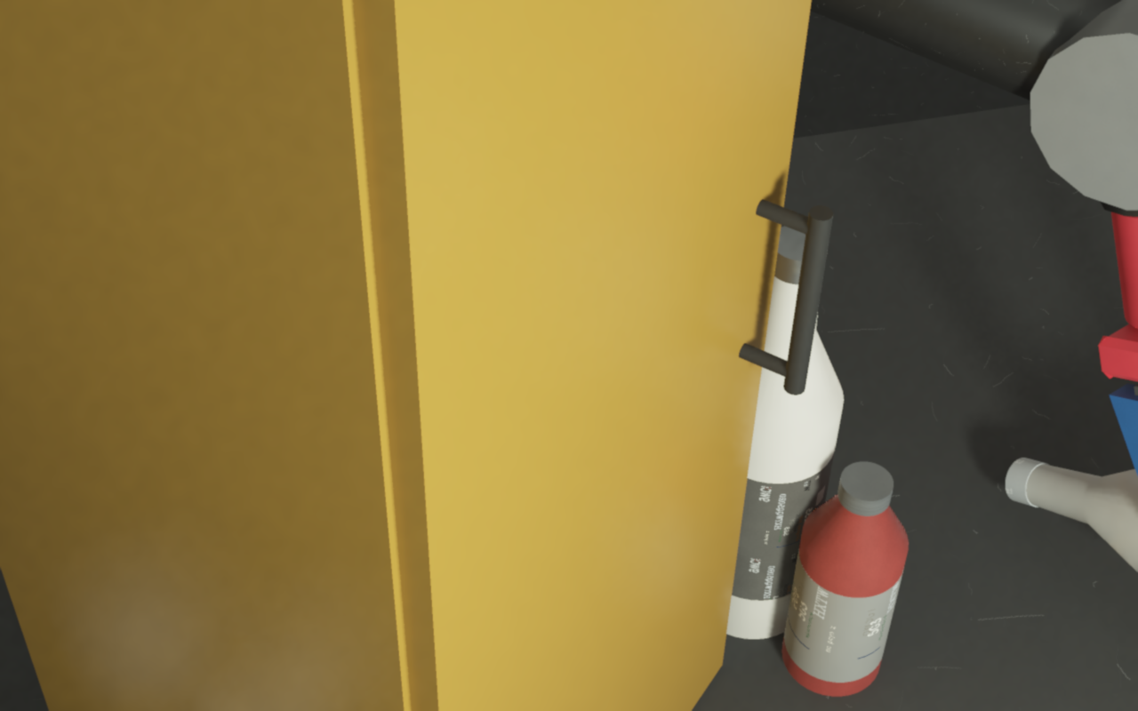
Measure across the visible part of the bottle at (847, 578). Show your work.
Actual size ~ 6.1 cm
Edges: (795, 568), (898, 588)
Size in the image = sqrt((898 - 795)**2 + (588 - 568)**2) = 105 px
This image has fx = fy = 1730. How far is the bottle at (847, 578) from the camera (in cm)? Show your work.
Distance = focal length * actual size / size in the image = 1730 * 6.1 / 105 = 100.5 cm
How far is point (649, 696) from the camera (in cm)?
96.2
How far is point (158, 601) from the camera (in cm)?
76.0
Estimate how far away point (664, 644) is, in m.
0.948
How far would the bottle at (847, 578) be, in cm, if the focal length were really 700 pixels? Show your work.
Distance = focal length * actual size / size in the image = 700 * 6.1 / 105 = 40.7 cm
